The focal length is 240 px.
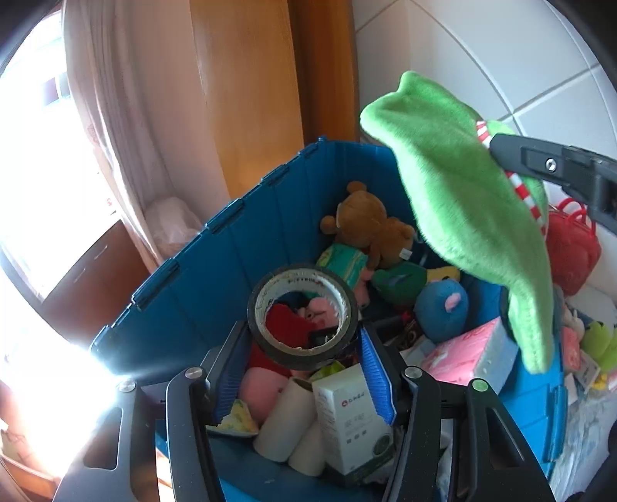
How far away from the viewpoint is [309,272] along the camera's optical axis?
12.1 cm

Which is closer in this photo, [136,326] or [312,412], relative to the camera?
[136,326]

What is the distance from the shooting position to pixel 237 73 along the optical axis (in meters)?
0.452

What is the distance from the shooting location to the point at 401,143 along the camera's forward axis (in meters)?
0.081

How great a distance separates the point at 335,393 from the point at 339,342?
0.398ft

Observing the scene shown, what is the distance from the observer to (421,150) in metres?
0.074

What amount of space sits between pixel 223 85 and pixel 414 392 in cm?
72.1

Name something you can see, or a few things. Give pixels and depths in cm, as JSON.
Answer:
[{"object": "blue plush", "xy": [439, 306], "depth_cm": 30.2}, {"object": "black tape roll", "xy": [296, 359], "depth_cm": 10.1}, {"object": "white carton", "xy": [348, 416], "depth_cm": 18.8}, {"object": "blue crate", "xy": [232, 271], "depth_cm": 29.4}, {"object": "cloth", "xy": [463, 194], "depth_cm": 6.3}, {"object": "brown teddy bear", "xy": [366, 223], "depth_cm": 46.2}]

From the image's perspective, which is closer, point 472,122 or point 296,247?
point 472,122

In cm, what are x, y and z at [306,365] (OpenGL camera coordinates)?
(0.1, -4.6, -10.1)

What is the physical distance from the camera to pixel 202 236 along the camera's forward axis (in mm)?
245

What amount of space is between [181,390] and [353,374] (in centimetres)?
19.1

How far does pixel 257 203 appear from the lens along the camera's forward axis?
0.314 metres

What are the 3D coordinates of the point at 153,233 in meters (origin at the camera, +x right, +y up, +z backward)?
(-0.702, 0.136, -0.951)

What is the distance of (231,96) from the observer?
1.665 ft

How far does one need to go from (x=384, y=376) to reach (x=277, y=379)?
0.243 m

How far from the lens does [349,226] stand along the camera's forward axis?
1.539ft
